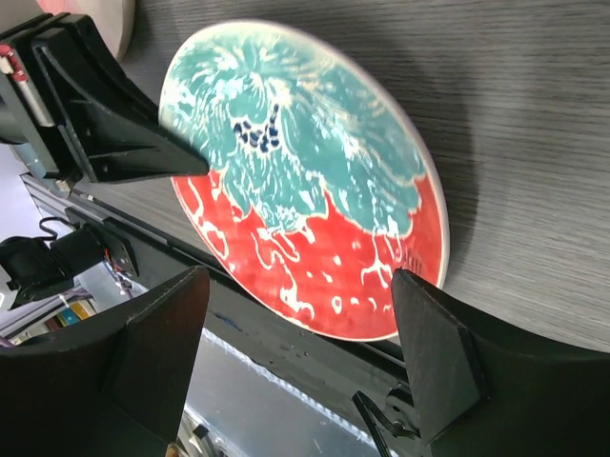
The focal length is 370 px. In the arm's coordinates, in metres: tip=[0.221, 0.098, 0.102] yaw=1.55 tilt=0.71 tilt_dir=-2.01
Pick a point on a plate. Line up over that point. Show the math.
Plate: pixel (320, 199)
Spot straight below the gripper: (387, 199)
Offset right in the picture ≈ -0.048 m
Offset up in the picture ≈ -0.020 m
Picture right, in the arm's axes = (cos(yaw), sin(yaw)) = (cos(1.55), sin(1.55)) = (0.021, 1.000)
Picture up, in the arm's axes = (-sin(yaw), cos(yaw)) = (-1.000, 0.021)
Move = offset right × picture right + offset up × picture up = -0.048 × (0.021, 1.000) + (-0.020) × (-1.000, 0.021) = (0.019, -0.048) m
New position = tip + move = (0.221, 0.098) + (0.019, -0.048) = (0.240, 0.050) m
Length of the move = √(0.019² + (-0.048)²) = 0.052 m
Lined up already (within 0.02 m)? 0.052 ≥ 0.02, so no
